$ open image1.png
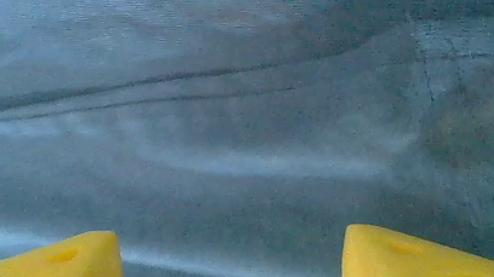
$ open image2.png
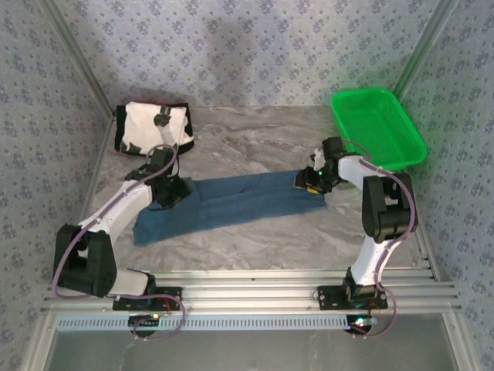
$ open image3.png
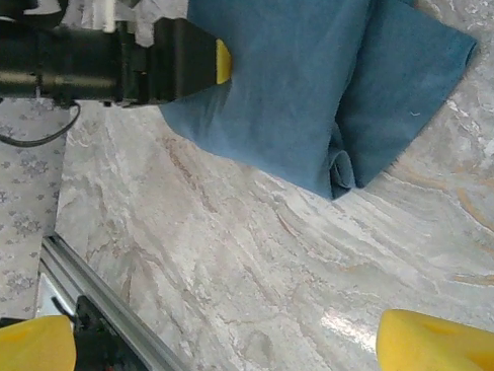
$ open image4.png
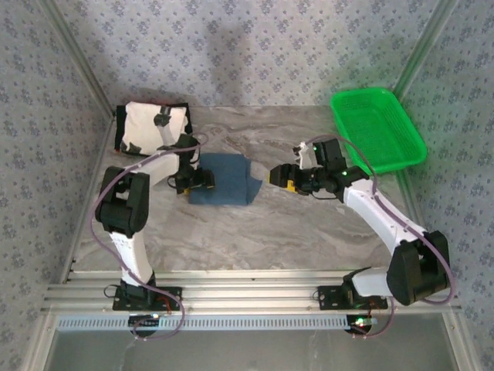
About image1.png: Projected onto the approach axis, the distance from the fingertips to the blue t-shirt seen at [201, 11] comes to 4.7cm.
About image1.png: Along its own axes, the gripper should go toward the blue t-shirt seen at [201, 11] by 0.7cm to the left and 3.4cm up.
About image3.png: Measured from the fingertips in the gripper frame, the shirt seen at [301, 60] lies 5.4cm to the right, 3.2cm up and 20.7cm forward.
